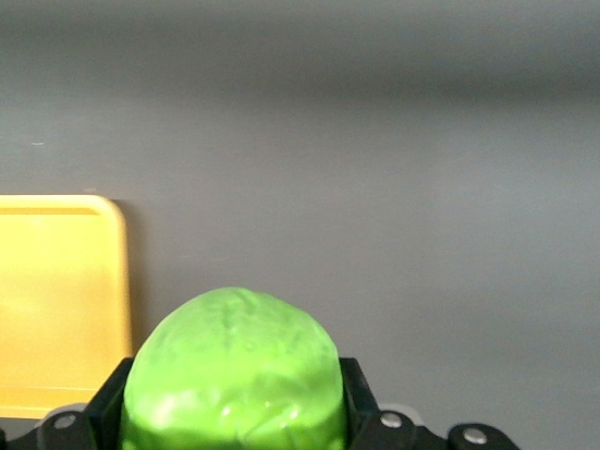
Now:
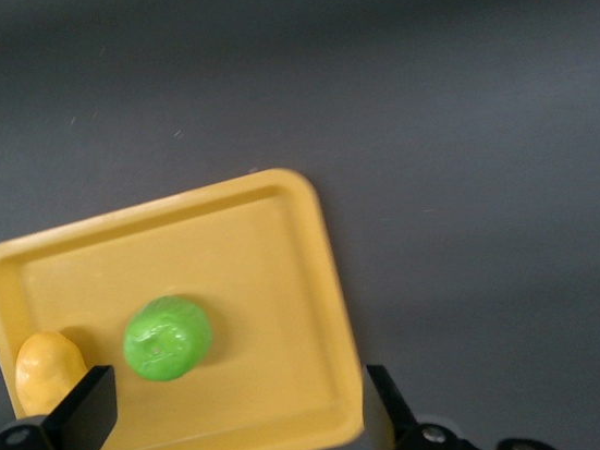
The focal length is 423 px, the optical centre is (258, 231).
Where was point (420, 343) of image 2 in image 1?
hidden
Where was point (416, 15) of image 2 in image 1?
[253, 101]
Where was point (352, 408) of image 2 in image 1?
hidden
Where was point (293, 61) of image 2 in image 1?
[146, 112]
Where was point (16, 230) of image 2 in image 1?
out of view
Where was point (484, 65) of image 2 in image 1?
[297, 157]
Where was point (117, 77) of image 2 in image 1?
[4, 87]
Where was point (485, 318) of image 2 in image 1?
hidden
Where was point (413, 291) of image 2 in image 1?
hidden
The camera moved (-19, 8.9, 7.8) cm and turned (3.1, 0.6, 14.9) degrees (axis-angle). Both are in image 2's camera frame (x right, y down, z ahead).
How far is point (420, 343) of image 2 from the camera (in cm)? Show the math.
Same point in image 1: hidden, so can't triangulate
Estimated depth: about 40.3 cm
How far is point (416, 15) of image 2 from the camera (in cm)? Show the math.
Same point in image 1: (253, 101)
Lens distortion: small
Without the rotation = (253, 101) rotated by (-3.1, -0.6, -14.9) degrees = (219, 131)
Parallax in x = 219 - 416 = -197 px
Pixels from centre = 219 - 258 = -39 px
Depth = (focal length * move right - pixels from centre * move ahead) / parallax = (423 * (-19) - (-39) * 7.8) / (-197) = (-8037 - (-304.2)) / (-197) = -7732.8 / (-197) = 39.3 cm
